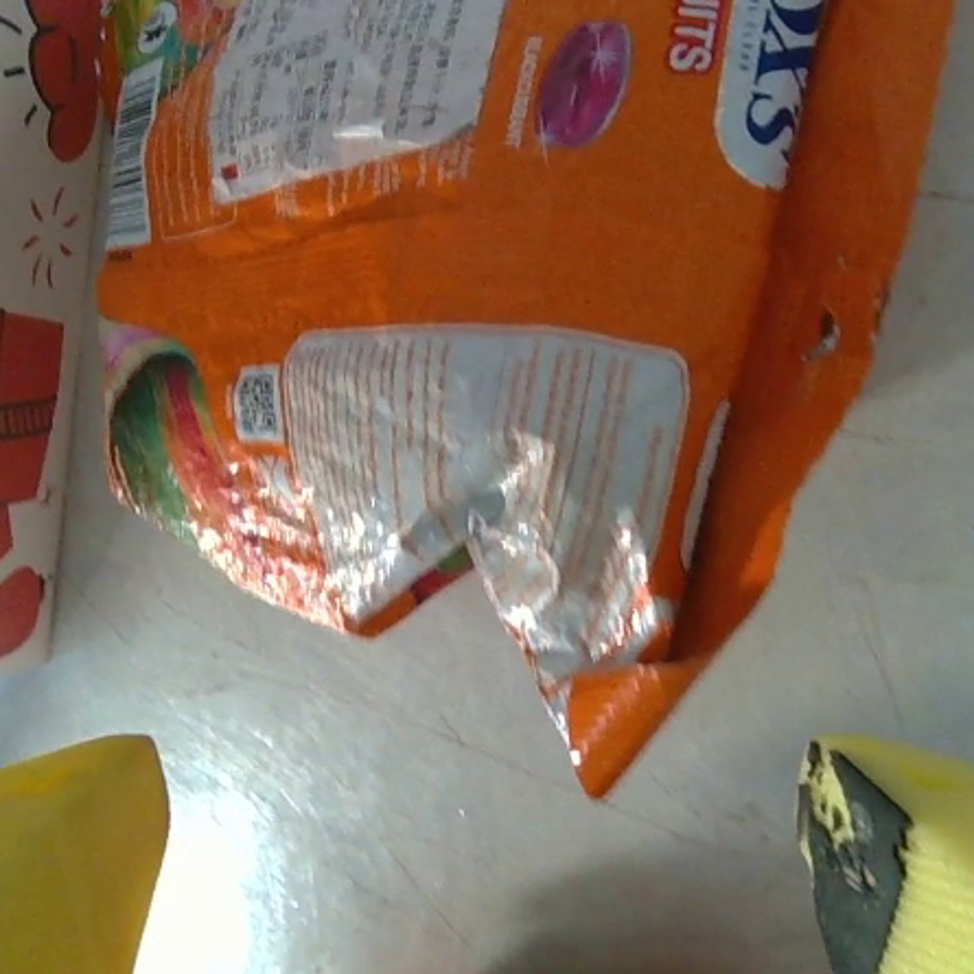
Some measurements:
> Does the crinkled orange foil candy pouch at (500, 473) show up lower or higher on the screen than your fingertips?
higher
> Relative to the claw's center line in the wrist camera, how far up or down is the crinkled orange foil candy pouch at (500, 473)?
25 mm up
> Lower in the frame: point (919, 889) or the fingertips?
point (919, 889)
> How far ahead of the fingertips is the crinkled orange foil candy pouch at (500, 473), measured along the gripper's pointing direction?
25 mm
